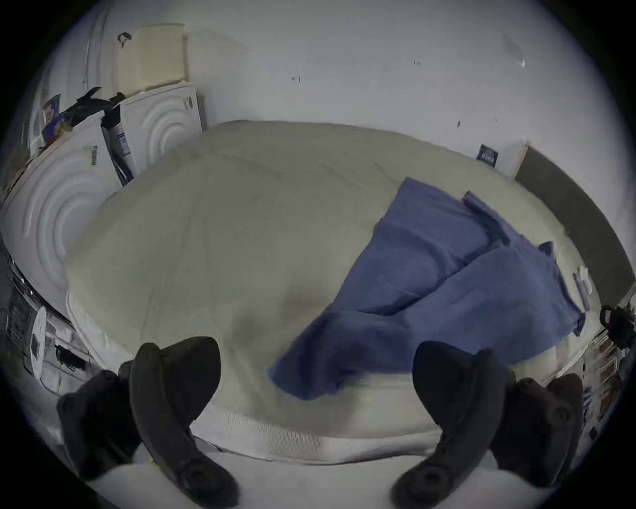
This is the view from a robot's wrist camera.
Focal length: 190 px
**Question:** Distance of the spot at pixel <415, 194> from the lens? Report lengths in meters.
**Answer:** Around 0.323 meters

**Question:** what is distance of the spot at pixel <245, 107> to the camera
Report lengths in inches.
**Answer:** Around 33.4 inches

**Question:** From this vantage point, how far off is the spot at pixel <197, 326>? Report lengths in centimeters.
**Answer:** Around 15.9 centimeters

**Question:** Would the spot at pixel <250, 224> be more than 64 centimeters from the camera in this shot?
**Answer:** No

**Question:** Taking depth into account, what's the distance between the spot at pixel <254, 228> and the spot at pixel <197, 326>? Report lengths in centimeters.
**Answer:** Around 14.9 centimeters

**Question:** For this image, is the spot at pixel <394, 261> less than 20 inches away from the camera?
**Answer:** Yes

